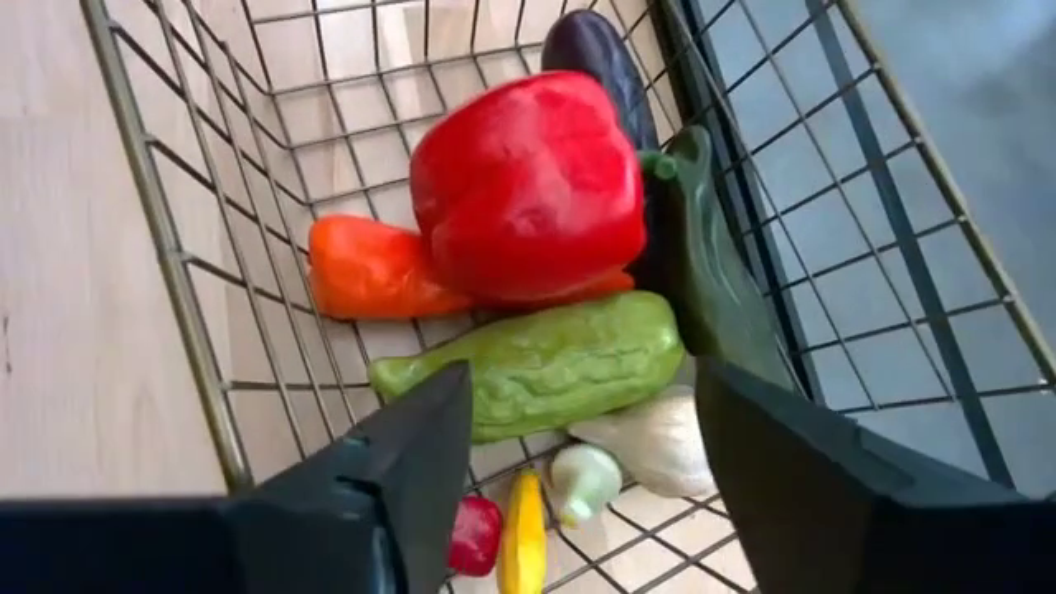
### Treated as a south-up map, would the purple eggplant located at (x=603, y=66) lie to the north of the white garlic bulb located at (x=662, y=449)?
No.

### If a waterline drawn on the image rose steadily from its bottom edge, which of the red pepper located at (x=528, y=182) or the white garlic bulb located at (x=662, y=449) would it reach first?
The white garlic bulb.

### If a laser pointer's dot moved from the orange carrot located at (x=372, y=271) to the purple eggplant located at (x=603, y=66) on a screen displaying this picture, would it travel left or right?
Right.

